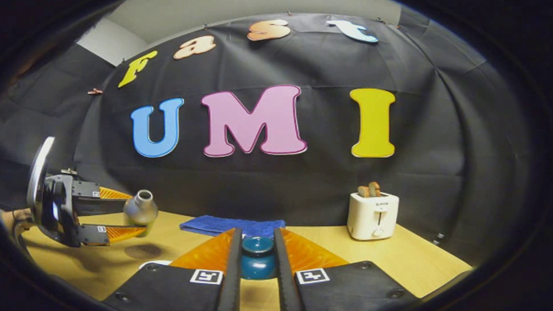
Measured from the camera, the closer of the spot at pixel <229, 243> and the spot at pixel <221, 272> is the spot at pixel <221, 272>.
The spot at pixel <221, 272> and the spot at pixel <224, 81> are 0.67m apart.
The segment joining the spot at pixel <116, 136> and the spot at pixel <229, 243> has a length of 1.05m.
